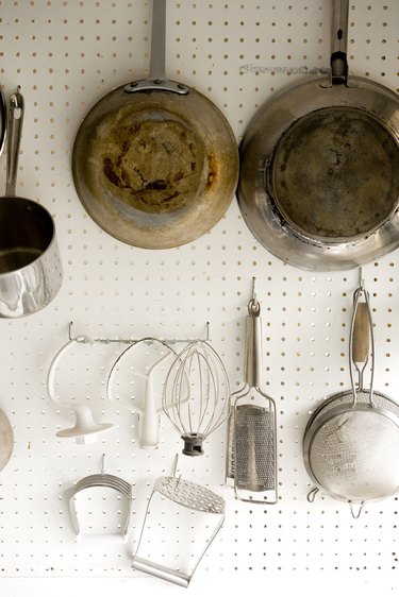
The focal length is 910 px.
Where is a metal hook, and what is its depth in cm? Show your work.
Position in the image: (130, 339)
Opposite edges: (69, 338), (210, 338)
Apparent size = 210 - 69 = 141 px
Actual size ≈ 22.7 cm
Distance = focal length · actual size / apparent size = 910 · 22.7 / 141 = 146.5 cm
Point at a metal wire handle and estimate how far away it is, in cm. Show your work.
Position in the image: (370, 350)
Opposite edges: (355, 405), (361, 278)
Apparent size = √((361 - 355)² + (405 - 278)²) = 127 px
Actual size ≈ 20.5 cm
Distance = focal length · actual size / apparent size = 910 · 20.5 / 127 = 146.9 cm
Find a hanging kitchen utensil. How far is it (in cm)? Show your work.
Position in the image: (252, 424)
Opposite edges: (252, 290), (254, 502)
Apparent size = √((254 - 252)² + (502 - 290)²) = 212 px
Actual size ≈ 34.1 cm
Distance = focal length · actual size / apparent size = 910 · 34.1 / 212 = 146.4 cm
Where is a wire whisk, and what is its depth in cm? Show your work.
Position in the image: (196, 395)
Opposite edges: (193, 455), (200, 340)
Apparent size = √((200 - 193)² + (455 - 340)²) = 115 px
Actual size ≈ 18.8 cm
Distance = focal length · actual size / apparent size = 910 · 18.8 / 115 = 148.8 cm
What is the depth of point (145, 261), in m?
1.463
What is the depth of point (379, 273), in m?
1.466
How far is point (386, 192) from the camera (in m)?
1.338
